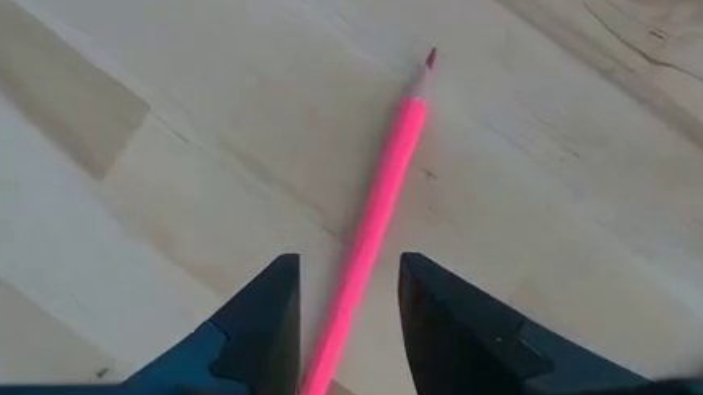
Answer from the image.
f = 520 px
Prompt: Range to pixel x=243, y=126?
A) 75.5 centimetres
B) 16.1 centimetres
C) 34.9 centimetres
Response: B) 16.1 centimetres

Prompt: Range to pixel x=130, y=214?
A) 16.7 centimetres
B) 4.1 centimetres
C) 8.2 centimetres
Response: A) 16.7 centimetres

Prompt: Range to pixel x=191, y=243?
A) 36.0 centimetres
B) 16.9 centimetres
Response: B) 16.9 centimetres

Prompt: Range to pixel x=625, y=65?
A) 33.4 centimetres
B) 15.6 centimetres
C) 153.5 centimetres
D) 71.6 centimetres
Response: B) 15.6 centimetres

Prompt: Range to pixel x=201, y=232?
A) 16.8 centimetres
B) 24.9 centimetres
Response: A) 16.8 centimetres

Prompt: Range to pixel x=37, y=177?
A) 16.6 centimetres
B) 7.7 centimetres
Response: A) 16.6 centimetres

